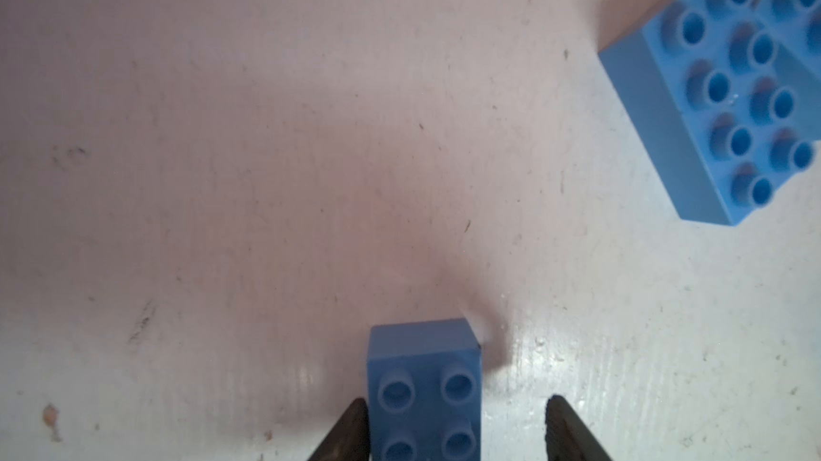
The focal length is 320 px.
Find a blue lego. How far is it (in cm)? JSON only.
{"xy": [422, 357], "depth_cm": 8.4}
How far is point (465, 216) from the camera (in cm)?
10.1
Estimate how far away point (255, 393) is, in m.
0.10
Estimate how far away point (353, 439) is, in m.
0.09
